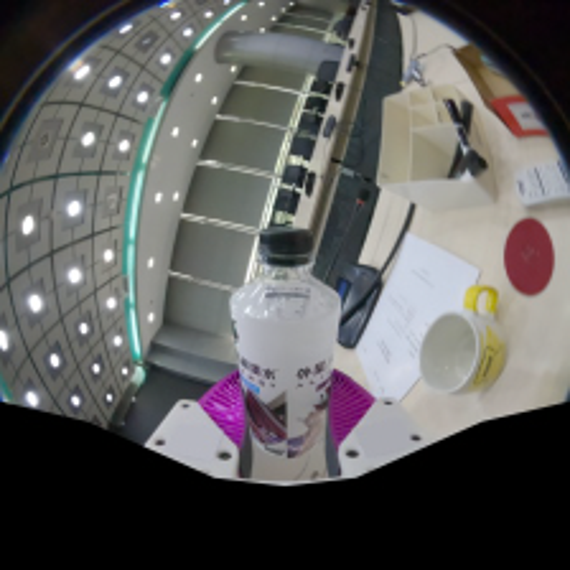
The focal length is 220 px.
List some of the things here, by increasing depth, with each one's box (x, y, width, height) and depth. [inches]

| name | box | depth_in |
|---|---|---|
| beige desk organizer | [379, 84, 115, 127] | 9.5 |
| white paper sheet | [356, 234, 122, 166] | 12.3 |
| black office chair | [303, 97, 25, 18] | 160.0 |
| black office chair | [298, 112, 25, 25] | 164.1 |
| black office chair | [290, 135, 26, 25] | 168.5 |
| black office chair | [282, 165, 26, 23] | 175.5 |
| black office chair | [275, 188, 25, 26] | 178.9 |

